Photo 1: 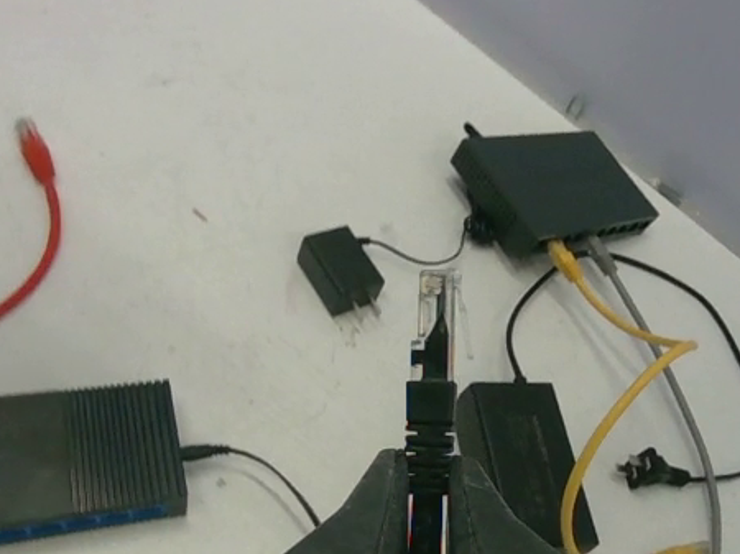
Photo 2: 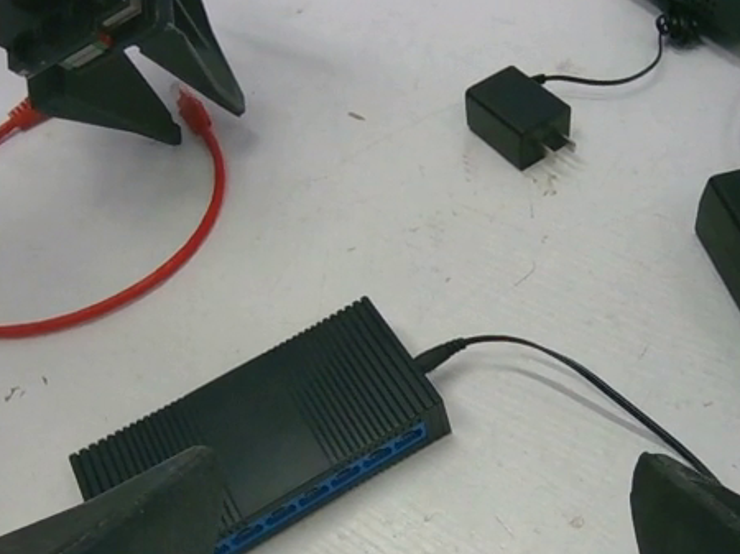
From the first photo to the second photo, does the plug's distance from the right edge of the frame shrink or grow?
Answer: shrink
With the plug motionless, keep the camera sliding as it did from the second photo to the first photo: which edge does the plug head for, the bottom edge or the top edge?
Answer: the bottom edge
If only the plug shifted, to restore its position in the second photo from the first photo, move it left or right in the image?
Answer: right
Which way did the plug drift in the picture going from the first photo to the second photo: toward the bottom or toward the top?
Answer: toward the top
